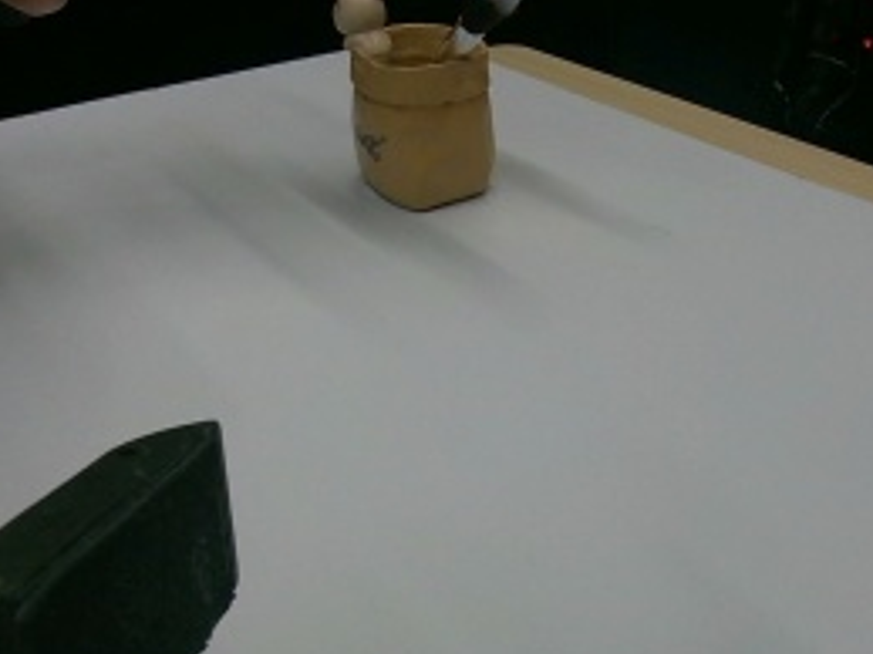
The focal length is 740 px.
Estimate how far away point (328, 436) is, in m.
0.265
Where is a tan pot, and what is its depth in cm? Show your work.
Position in the image: (419, 96)
Edge pixels: (354, 119), (488, 112)
Size in the image = √((488 - 354)² + (119 - 112)²) = 134 px
Actual size ≈ 7.0 cm
Distance from the camera = focal length · actual size / size in the image = 740 · 7.0 / 134 = 38.7 cm
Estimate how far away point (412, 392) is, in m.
0.284
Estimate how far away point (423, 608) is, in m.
0.210
